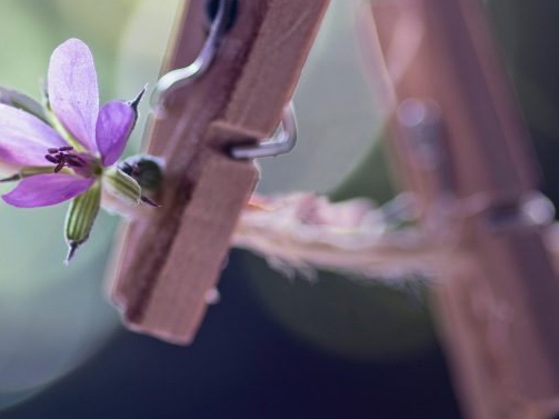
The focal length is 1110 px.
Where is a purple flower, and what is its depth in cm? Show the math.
Location: (60, 140)
Opposite edges: (53, 51), (83, 240)
Span in pixels = sqrt((83 - 53)**2 + (240 - 51)**2) = 191 px
Real span ~ 1.2 cm
Distance = focal length * real span / span in pixels = 1110 * 1.2 / 191 = 7.0 cm
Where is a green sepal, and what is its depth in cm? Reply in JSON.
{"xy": [81, 218], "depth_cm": 7.1}
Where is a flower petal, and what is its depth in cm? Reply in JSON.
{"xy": [75, 90], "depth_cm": 7.0}
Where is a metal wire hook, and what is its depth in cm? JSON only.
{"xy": [216, 32], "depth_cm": 7.9}
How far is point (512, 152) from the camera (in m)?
0.111
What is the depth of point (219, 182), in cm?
7.8
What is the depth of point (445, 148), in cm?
11.6
